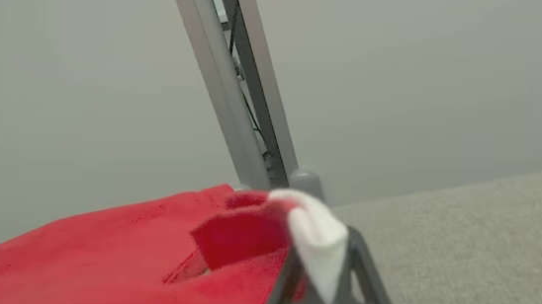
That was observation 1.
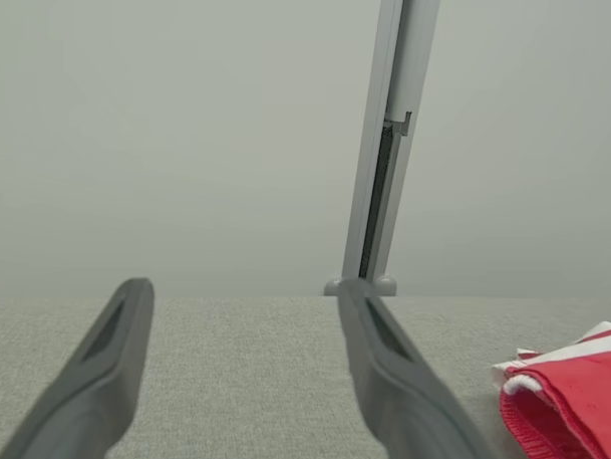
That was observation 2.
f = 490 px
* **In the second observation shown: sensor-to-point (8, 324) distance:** 376 millimeters
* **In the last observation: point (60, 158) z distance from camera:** 658 millimeters
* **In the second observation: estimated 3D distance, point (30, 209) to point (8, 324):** 353 millimeters
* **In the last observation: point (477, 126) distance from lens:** 762 millimeters
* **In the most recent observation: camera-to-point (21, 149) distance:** 645 millimeters
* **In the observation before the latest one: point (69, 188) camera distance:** 661 millimeters
